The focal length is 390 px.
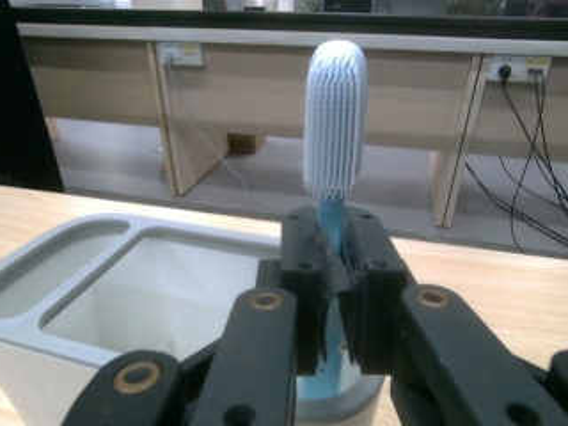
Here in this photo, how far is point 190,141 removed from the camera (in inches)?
68.53

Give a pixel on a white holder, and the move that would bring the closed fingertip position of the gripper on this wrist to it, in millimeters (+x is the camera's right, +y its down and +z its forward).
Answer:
[13, 284], offset (-117, 22, 41)

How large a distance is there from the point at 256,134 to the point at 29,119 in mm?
768

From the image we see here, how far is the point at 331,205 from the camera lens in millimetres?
98

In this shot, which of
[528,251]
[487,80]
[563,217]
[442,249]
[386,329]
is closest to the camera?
[386,329]

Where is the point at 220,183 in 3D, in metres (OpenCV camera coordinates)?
(-0.306, -0.143, 1.891)

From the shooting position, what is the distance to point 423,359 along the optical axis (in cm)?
6.0

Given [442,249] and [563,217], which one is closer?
[442,249]

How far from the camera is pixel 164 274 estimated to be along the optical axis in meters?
0.188

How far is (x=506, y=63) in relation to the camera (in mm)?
1194

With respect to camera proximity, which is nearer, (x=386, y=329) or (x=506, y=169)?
(x=386, y=329)

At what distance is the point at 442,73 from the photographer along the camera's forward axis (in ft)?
4.169

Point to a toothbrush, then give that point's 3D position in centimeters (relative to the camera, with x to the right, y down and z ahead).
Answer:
[336, 114], at (1.2, -2.2, 8.7)

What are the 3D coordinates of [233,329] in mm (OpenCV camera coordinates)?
(-8, 19, 62)

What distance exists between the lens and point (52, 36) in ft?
5.084

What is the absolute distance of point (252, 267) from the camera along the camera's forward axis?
0.566ft

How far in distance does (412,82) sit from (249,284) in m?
1.310

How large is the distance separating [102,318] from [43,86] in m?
1.896

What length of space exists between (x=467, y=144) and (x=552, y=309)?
120.5 centimetres
